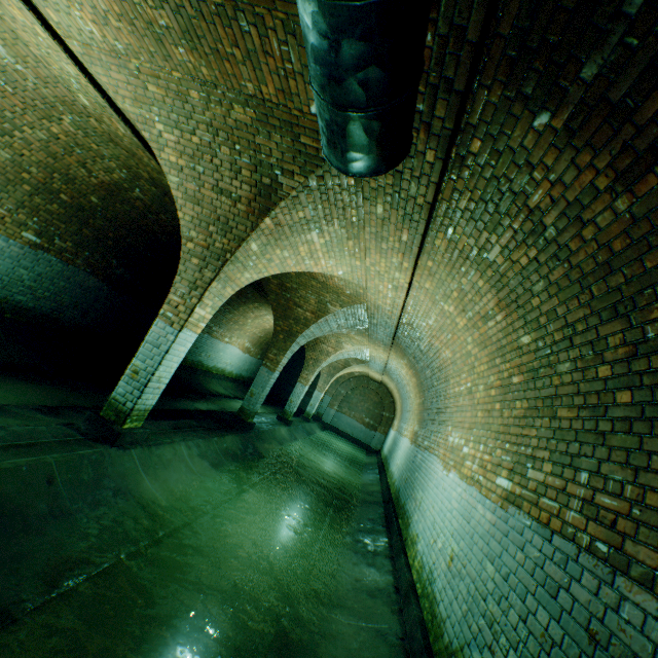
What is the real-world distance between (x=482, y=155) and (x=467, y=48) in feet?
2.81

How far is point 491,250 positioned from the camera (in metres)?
3.43

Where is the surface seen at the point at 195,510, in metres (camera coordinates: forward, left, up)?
(4.78, 1.93, -2.64)

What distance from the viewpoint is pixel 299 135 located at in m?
3.57

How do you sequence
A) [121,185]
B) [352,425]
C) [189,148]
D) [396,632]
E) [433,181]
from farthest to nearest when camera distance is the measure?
[352,425] → [121,185] → [189,148] → [396,632] → [433,181]

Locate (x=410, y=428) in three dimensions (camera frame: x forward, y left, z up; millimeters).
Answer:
(11914, -2960, -3593)

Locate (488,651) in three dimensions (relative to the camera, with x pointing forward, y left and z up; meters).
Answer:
(2.48, -1.21, -2.43)

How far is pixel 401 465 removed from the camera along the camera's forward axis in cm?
1048

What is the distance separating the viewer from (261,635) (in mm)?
3387

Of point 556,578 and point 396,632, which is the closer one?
point 556,578

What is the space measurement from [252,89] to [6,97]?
4.97m

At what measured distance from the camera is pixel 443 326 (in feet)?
19.6

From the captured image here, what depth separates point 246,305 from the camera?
15414mm

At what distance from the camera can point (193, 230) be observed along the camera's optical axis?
16.4 feet

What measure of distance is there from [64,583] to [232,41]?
4.87m

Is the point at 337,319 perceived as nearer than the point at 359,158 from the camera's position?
No

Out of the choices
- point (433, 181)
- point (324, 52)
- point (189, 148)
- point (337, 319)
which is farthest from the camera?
point (337, 319)

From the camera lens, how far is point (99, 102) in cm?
494

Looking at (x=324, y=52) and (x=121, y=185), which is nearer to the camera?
(x=324, y=52)

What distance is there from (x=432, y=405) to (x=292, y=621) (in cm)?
610

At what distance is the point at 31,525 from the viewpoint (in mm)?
2998

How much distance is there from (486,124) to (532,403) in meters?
2.56

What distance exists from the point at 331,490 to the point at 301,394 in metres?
5.25
